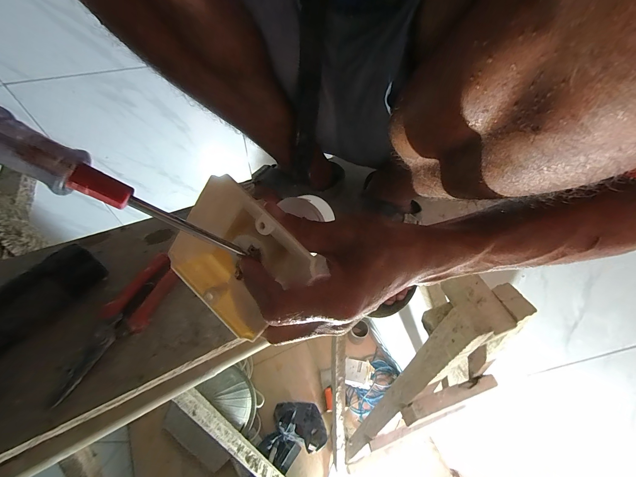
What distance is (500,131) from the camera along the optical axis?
0.127m

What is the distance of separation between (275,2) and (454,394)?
76.9 centimetres

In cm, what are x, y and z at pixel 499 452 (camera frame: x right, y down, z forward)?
(66.6, 78.6, 98.2)

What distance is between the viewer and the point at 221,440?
0.855m

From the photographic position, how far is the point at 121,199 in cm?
13.9

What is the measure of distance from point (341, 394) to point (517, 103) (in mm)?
1100

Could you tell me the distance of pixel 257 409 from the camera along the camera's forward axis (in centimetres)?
148.4

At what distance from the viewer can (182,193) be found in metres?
0.962

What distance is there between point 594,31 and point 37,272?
44.2 centimetres

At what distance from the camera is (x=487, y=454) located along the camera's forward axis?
1.044m

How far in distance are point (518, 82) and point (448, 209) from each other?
15.14 inches

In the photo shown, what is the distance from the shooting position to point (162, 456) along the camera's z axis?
143.0cm

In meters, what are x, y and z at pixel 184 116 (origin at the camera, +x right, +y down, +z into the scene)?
(-0.400, -0.366, 0.798)

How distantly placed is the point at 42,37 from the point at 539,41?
77.8cm

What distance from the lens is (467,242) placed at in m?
0.185

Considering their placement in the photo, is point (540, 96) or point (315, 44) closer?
point (540, 96)

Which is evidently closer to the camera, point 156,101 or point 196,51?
point 196,51

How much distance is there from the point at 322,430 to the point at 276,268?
1618 mm

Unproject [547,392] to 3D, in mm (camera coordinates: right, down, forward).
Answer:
(654, 440, 760)

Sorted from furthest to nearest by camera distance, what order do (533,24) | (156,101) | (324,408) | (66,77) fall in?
(324,408)
(156,101)
(66,77)
(533,24)

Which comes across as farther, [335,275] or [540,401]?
[540,401]

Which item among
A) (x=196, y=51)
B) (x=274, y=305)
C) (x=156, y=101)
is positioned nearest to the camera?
(x=274, y=305)

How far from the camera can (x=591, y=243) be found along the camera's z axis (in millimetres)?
195
